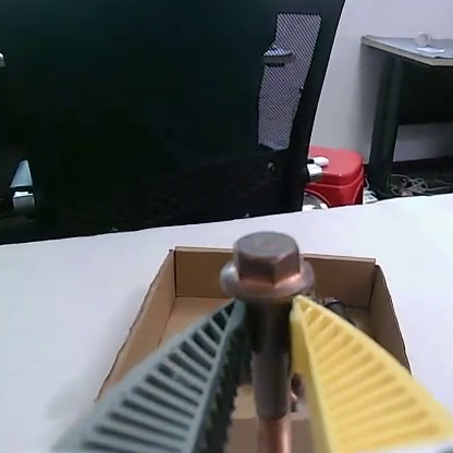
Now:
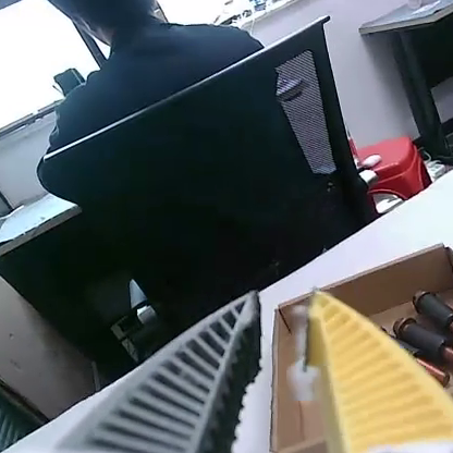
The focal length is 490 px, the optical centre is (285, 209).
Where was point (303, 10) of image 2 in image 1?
hidden
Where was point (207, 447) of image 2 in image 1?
on the gripper
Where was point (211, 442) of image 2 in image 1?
on the gripper
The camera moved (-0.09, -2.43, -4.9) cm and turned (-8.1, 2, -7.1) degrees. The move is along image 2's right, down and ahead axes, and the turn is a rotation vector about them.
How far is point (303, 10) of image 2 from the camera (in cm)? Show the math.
Same point in image 1: hidden, so can't triangulate
Estimated depth ~ 204.7 cm
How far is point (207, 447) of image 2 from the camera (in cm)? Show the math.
Same point in image 1: it moves with the camera, so can't triangulate
Estimated depth ~ 8.1 cm
